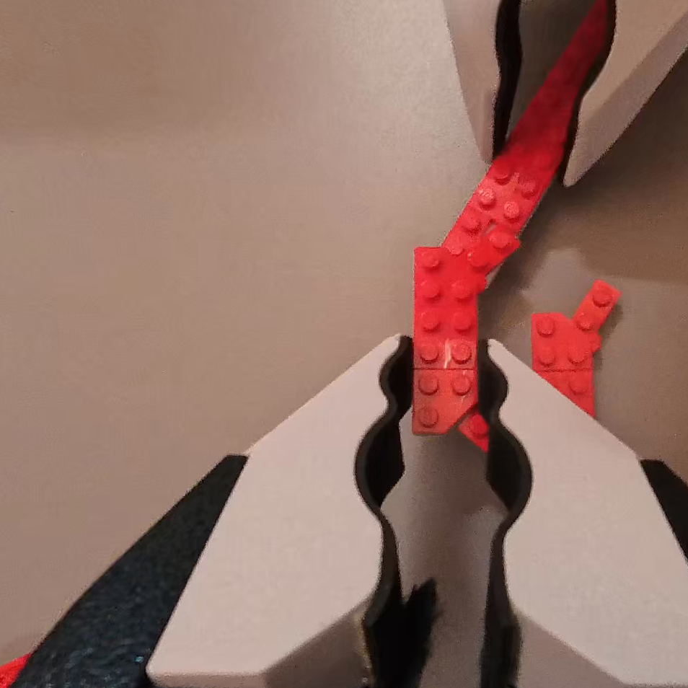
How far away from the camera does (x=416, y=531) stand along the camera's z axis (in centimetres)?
16.3

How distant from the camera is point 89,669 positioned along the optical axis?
6.6 cm

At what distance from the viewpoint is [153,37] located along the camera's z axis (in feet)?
0.711

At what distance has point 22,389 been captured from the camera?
21.1 centimetres

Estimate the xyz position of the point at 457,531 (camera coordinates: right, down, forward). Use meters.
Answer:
(0.034, 0.055, 0.160)

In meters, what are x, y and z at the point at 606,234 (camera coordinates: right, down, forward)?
(0.077, -0.031, 0.160)

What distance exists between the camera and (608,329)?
15.6 centimetres

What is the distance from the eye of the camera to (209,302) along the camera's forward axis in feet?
0.641

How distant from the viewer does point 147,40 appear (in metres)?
0.217

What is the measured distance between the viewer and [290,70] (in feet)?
0.654

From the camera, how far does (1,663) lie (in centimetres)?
19.7
